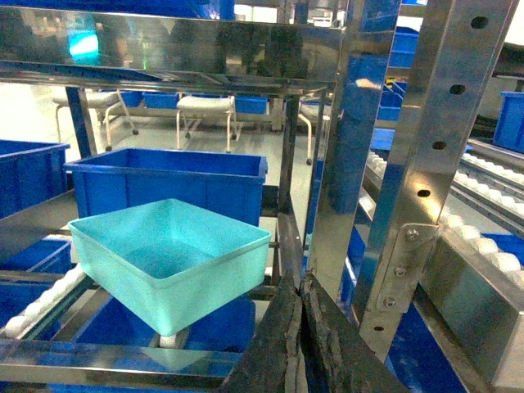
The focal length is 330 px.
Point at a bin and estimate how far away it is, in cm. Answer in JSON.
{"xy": [164, 254], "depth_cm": 73.5}
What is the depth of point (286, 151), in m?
1.051
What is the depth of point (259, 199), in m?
0.818
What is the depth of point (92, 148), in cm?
110.8
